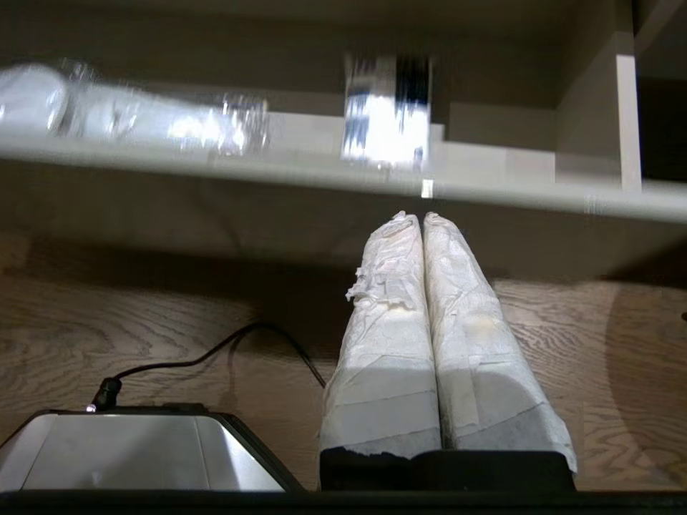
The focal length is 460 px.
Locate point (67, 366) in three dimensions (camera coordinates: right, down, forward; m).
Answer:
(-0.512, 0.203, 0.898)

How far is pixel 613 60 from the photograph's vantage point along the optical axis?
383mm

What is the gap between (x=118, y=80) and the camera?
59.0cm

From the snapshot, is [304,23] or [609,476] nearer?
[304,23]

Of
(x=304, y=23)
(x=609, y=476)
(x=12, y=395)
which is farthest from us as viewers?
(x=12, y=395)

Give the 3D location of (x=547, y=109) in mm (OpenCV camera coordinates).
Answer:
(242, -175, 531)

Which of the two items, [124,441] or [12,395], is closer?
[124,441]

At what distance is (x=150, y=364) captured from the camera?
87.3cm

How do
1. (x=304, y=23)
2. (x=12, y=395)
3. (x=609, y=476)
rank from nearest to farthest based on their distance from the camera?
(x=304, y=23), (x=609, y=476), (x=12, y=395)

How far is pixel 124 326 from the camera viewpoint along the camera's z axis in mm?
910

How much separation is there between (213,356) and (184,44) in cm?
53.5

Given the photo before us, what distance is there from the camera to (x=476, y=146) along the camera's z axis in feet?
1.73

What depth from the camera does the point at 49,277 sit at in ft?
3.11

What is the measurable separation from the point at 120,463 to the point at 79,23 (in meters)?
0.56

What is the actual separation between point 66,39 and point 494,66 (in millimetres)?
533

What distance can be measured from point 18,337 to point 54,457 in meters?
0.41

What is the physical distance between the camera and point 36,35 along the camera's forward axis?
0.61 m

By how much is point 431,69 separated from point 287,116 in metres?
0.18

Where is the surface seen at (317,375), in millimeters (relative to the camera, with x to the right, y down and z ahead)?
(-47, 216, 853)

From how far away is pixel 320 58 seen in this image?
1.878 feet

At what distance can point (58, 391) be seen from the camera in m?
0.89

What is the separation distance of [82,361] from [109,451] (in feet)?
1.17

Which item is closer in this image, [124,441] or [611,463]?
[124,441]
